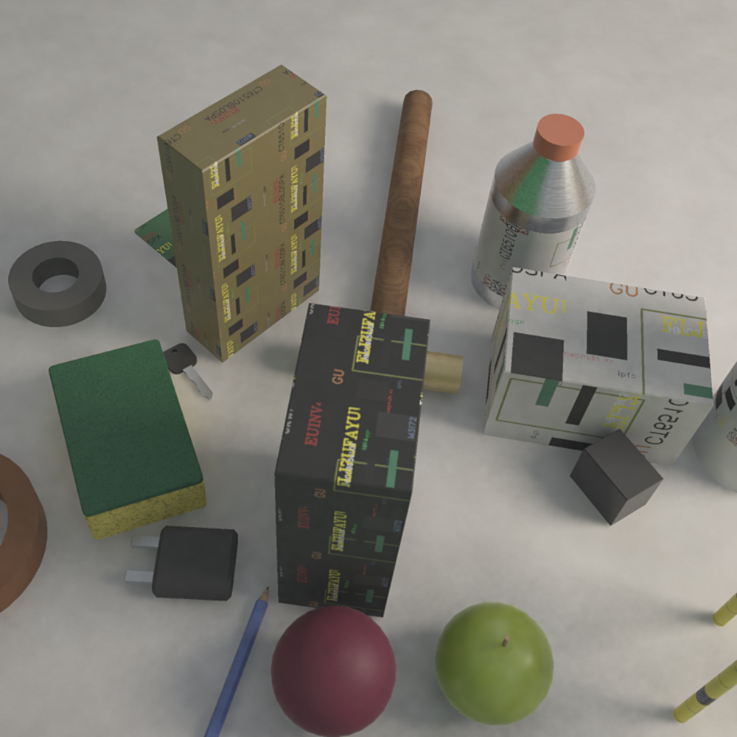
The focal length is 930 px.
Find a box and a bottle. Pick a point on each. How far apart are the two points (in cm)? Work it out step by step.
Box: pixel (348, 457), depth: about 42.3 cm
Bottle: pixel (534, 208), depth: about 60.3 cm
Offset in the image plane: about 18.6 cm
Depth offset = 60.3 - 42.3 = 18.0 cm
Straight-line distance = sqrt(offset in the image plane^2 + depth offset^2) = sqrt(18.6^2 + 18.0^2) = 25.9 cm
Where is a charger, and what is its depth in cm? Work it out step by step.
Location: (189, 563)
Edges: (178, 598), (182, 526)
Size in pixels = sqrt((182 - 178)^2 + (598 - 526)^2) = 72 px
Real size: about 4.2 cm
Depth = focal length * real size / size in pixels = 930 * 4.2 / 72 = 54.2 cm
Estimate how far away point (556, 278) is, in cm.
60.7
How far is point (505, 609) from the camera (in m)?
0.501
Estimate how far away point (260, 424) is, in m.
0.618
